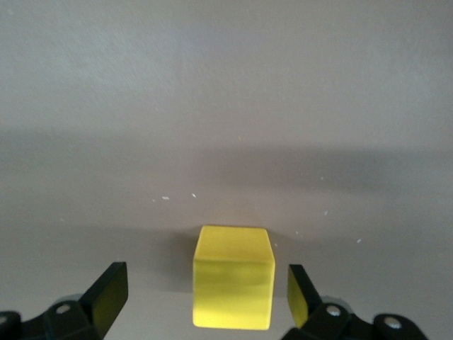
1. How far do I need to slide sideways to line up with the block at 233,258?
Right 1.4 centimetres.
